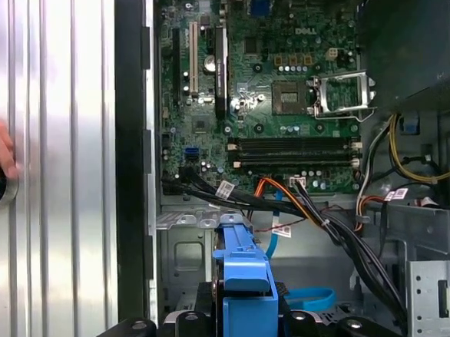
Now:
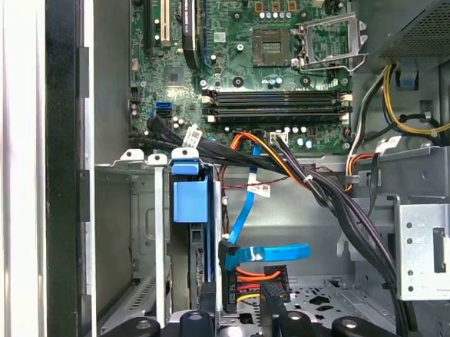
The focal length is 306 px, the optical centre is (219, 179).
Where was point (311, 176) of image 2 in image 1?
[328, 220]
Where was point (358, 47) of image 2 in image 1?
[367, 101]
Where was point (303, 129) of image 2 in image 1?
[318, 172]
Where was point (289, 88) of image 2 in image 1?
[305, 134]
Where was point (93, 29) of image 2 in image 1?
[153, 114]
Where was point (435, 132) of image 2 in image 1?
[435, 179]
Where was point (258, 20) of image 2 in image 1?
[277, 72]
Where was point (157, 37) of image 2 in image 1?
[186, 88]
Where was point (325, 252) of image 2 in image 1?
[336, 280]
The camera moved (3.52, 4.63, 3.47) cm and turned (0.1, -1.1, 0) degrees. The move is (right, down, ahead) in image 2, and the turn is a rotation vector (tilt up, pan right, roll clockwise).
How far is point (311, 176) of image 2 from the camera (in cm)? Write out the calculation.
Match in image 1: (328, 220)
Lens distortion: small
Without the rotation = (328, 220) rotated by (-0.1, 1.1, 0) degrees = (335, 221)
Parallax in y = 221 - 176 = 45 px
Pixels from centre = 221 - 179 = 42 px
Depth = (focal length * move down - pixels from centre * move ahead) / parallax = (306 * 4.63 - 42 * 3.47) / 45 = (1416.78 - 145.74) / 45 = 1271.04 / 45 = 28.2 cm
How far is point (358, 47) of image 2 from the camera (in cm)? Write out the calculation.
Match in image 1: (367, 101)
Lens distortion: small
Without the rotation = (367, 101) rotated by (-0.1, 1.1, 0) degrees = (374, 101)
Parallax in y = 101 - 47 = 54 px
Pixels from centre = 101 - 179 = -78 px
Depth = (focal length * move down - pixels from centre * move ahead) / parallax = (306 * 4.63 - (-78) * 3.47) / 54 = (1416.78 - (-270.66)) / 54 = 1687.44 / 54 = 31.2 cm
